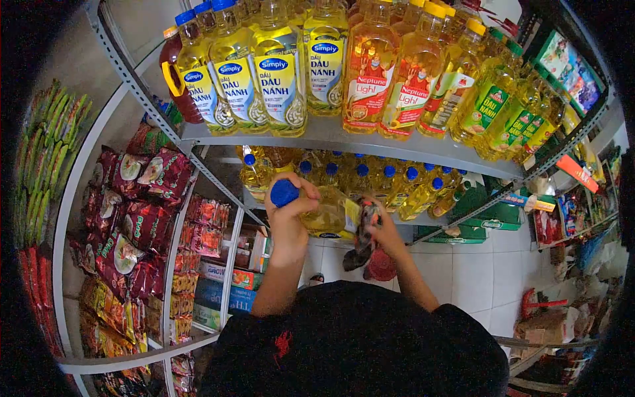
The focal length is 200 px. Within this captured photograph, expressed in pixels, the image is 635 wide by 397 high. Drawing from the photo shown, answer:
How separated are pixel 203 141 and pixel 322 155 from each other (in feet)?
1.170

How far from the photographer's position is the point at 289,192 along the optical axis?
0.239 metres

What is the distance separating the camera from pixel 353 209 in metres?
0.324

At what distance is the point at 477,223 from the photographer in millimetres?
1112

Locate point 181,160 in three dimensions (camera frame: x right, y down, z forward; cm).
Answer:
(-38.1, -10.6, 43.9)

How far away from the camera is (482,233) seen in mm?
1154

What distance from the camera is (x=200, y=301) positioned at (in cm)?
91.5

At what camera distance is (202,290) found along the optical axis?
3.071 ft

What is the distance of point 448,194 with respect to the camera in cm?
68.1

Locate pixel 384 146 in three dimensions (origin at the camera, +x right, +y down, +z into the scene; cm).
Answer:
(12.8, -11.4, 40.5)

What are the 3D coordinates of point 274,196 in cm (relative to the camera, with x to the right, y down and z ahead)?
(-5.9, -0.4, 24.2)

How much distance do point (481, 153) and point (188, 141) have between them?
0.709 m

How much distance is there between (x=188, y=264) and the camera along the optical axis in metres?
0.712

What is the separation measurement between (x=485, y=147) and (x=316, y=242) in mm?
1140

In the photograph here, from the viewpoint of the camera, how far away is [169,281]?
43.0cm
